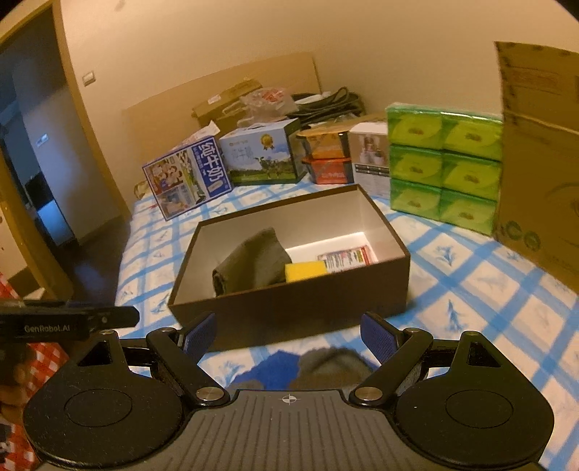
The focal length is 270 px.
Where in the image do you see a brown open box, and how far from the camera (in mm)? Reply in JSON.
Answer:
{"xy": [289, 308], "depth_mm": 359}

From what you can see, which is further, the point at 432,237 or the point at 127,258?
the point at 127,258

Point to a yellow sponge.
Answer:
(306,271)

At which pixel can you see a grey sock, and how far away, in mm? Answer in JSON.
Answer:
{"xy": [257, 261], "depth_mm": 487}

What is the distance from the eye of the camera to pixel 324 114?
1.278 m

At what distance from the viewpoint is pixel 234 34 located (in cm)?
133.1

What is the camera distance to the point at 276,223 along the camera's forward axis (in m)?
0.560

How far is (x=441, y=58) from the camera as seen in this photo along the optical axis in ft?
2.550

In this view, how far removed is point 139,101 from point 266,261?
1528 millimetres

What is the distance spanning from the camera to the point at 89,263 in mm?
2099

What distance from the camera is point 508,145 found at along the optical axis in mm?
333

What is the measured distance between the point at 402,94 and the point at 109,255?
8.462ft

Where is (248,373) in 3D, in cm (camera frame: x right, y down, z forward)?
(-5.6, 17.2, 34.7)

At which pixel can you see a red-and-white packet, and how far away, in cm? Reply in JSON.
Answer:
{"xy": [349, 257], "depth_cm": 52.7}

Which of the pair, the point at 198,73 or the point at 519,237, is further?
the point at 198,73

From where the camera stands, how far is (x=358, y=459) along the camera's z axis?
1.45 inches

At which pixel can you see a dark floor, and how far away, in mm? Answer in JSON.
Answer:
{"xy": [94, 268], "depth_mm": 2008}

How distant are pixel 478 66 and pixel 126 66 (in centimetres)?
185.2

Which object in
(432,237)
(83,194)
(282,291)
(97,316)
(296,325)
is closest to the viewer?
(97,316)

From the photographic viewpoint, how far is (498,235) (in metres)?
0.442

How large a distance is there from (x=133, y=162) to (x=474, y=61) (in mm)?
1896

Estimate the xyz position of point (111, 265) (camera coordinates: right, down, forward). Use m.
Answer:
(-1.523, 0.129, 1.955)
